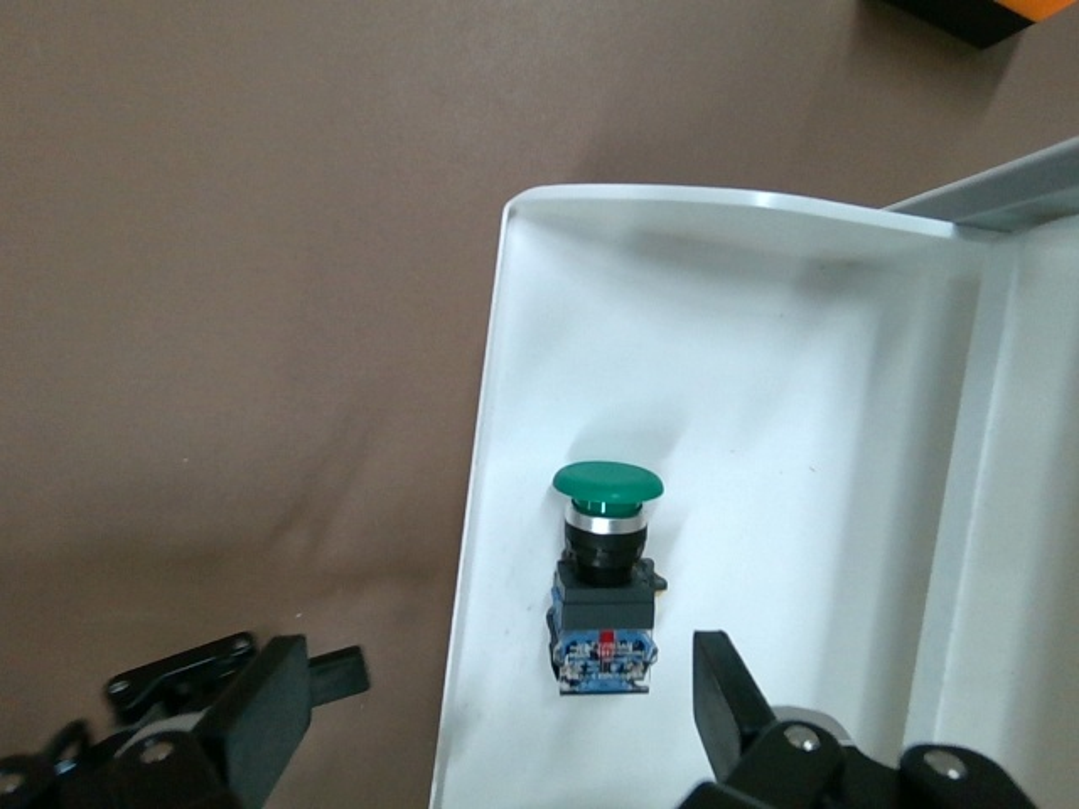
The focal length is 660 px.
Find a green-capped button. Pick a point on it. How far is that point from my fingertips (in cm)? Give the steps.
Where the fingertips would meet: pixel (500, 644), depth ≈ 16.4 cm
Green-capped button: pixel (601, 487), depth ≈ 22.0 cm
Forward = object depth - fingertip depth = 22.0 - 16.4 = 5.6 cm
Right of the fingertips ≈ 3.0 cm
Down from the fingertips ≈ -3.3 cm
Distance = sqrt(forward^2 + right^2 + down^2) = sqrt(5.6^2 + 3.0^2 + (-3.3)^2) = 7.2 cm
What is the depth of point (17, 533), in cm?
31.4
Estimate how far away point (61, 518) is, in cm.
31.5
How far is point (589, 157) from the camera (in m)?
0.317
